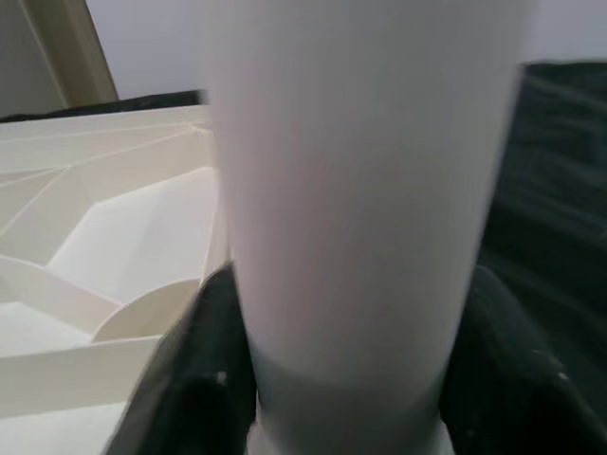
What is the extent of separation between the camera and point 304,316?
0.053 metres

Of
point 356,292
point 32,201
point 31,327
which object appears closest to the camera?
point 356,292

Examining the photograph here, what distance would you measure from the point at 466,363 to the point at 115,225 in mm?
209

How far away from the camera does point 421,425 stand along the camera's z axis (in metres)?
0.064

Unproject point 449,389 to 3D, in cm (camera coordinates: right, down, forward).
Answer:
(2.4, 2.8, 6.4)

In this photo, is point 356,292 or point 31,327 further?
point 31,327

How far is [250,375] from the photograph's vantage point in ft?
0.208

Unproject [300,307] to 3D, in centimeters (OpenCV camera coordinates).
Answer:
(0.0, 1.2, 5.3)

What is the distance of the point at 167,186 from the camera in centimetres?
25.4

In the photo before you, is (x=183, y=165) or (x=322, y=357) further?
(x=183, y=165)

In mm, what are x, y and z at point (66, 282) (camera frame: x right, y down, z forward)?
(-107, 27, 174)

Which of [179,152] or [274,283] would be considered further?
[179,152]

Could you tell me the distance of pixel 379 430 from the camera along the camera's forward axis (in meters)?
0.061

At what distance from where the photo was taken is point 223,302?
0.064m

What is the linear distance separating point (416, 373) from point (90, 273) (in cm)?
16.8

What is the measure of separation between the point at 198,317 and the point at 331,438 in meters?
0.029

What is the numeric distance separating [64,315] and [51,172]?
0.449 feet

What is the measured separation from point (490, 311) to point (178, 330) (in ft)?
0.162

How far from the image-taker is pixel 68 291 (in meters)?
0.168

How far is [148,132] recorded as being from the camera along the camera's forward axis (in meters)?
0.281

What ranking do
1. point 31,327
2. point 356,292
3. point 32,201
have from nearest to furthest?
1. point 356,292
2. point 31,327
3. point 32,201

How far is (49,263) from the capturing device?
18.9 centimetres

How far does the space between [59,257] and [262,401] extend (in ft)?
0.568
